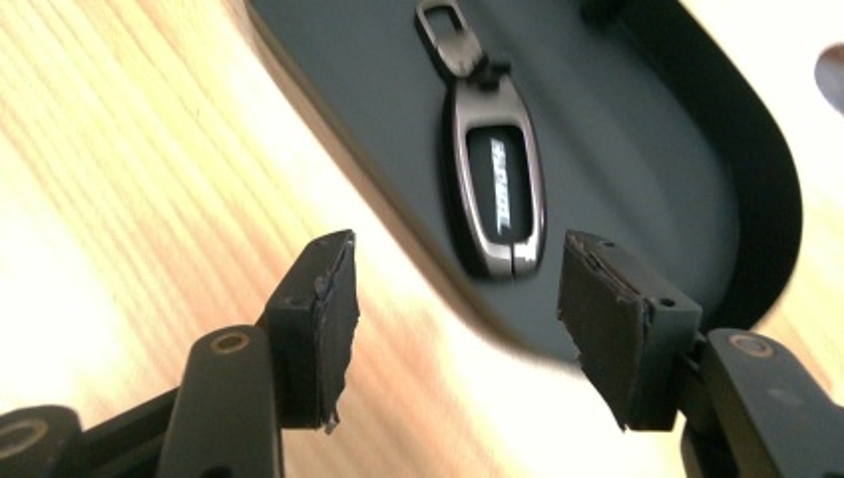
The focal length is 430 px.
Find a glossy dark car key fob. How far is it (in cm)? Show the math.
Location: (494, 168)
Edge pixels: (450, 142), (532, 128)
Apparent size = √((532 - 450)² + (142 - 128)²) = 83 px
Physical size ≈ 3.8 cm
Distance from the camera = focal length · physical size / apparent size = 430 · 3.8 / 83 = 19.7 cm
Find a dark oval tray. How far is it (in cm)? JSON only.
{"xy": [669, 166], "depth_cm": 20.5}
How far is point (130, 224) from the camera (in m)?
0.175
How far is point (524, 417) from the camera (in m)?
0.177
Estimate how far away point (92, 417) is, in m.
0.161
